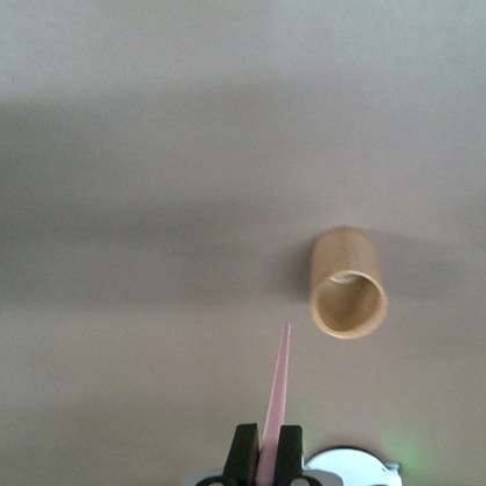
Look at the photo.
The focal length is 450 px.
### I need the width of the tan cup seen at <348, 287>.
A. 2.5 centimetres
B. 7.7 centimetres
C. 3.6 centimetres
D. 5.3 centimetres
B

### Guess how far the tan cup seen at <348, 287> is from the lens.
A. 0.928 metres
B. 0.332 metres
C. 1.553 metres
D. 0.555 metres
D

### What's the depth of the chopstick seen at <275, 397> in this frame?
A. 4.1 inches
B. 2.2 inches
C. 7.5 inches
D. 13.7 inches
C

